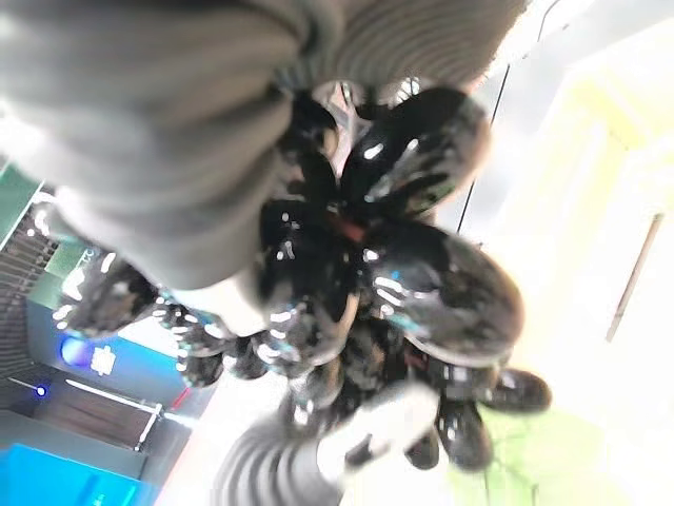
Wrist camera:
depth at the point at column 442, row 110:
5.3 cm
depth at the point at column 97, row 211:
4.1 cm
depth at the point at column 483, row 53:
5.1 cm
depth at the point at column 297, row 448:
13.1 cm
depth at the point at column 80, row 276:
7.5 cm
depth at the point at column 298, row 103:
6.6 cm
